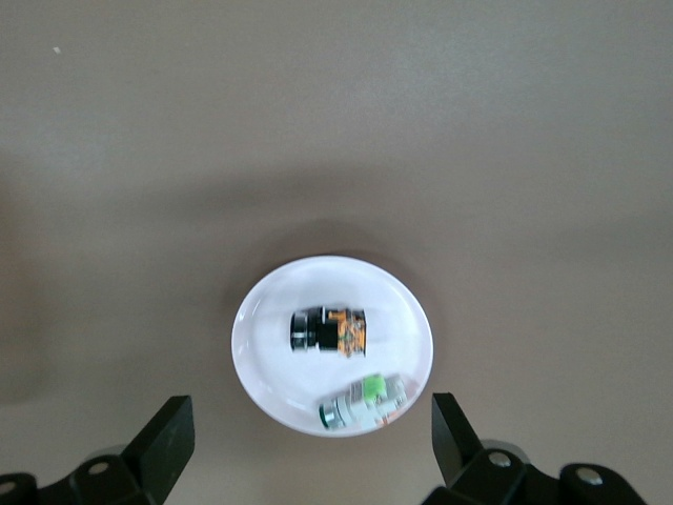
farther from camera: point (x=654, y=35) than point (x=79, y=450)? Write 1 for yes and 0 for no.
0
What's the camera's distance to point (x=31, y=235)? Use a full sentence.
The camera is separated from point (x=31, y=235) by 373 millimeters.
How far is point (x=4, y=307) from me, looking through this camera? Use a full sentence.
The distance between the lens and point (x=4, y=307) is 395 millimeters.
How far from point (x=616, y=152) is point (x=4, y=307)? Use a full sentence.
The distance from point (x=4, y=307) to point (x=616, y=152) is 573 millimeters.
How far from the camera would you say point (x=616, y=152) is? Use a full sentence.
Along the camera's viewing axis, point (x=616, y=152) is 326 millimeters out.
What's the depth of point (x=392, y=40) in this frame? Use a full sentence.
From where the picture was taken, point (x=392, y=40) is about 312 millimeters away.
